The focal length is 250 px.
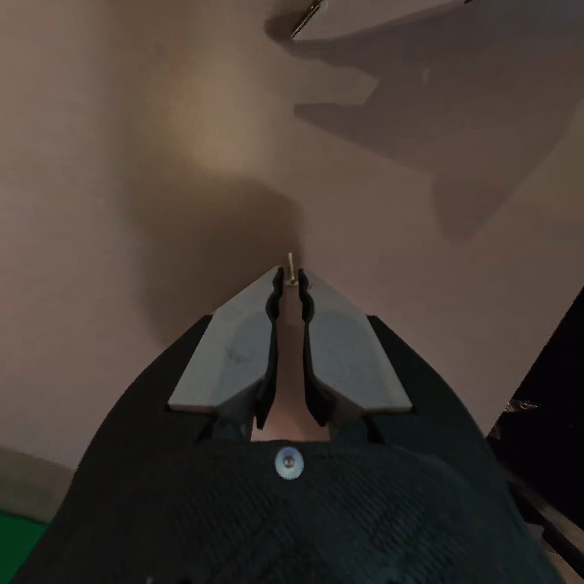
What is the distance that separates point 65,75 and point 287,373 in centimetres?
20.8

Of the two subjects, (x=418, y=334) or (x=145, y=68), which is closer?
(x=145, y=68)

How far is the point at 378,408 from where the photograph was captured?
6.4 cm

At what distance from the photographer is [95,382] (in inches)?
6.18

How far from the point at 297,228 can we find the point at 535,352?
220 millimetres

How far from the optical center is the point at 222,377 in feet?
0.235

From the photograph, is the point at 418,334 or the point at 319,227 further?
the point at 418,334

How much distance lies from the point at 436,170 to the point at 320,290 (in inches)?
4.89

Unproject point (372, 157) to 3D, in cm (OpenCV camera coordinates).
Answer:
(5.1, -8.4, 15.4)

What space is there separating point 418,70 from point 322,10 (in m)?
0.087

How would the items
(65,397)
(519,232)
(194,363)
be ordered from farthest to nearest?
(519,232), (65,397), (194,363)

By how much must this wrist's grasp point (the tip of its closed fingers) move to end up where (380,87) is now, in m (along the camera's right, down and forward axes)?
(0.054, -0.108, -0.006)

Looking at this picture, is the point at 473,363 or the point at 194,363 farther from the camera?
the point at 473,363

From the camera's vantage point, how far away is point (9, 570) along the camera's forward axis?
0.464 feet

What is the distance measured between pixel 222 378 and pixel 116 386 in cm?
13.4

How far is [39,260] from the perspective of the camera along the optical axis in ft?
0.457

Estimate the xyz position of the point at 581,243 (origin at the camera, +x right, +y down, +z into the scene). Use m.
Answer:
(0.220, -0.037, 0.186)

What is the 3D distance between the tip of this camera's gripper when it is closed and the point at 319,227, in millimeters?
33

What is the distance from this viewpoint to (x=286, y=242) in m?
0.157

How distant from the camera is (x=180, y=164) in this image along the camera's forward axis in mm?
140

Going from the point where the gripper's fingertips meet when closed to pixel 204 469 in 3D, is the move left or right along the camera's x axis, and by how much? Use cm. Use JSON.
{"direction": "left", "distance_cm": 1.7}

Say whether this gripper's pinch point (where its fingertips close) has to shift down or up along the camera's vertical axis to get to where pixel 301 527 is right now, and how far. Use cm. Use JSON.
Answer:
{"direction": "down", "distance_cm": 5.5}

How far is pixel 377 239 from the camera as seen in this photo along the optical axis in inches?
6.47

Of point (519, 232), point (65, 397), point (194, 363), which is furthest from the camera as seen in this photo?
point (519, 232)

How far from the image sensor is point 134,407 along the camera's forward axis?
0.064 m

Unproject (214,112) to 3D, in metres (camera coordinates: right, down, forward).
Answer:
(-0.044, -0.101, 0.137)

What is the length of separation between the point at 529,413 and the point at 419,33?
1.131ft
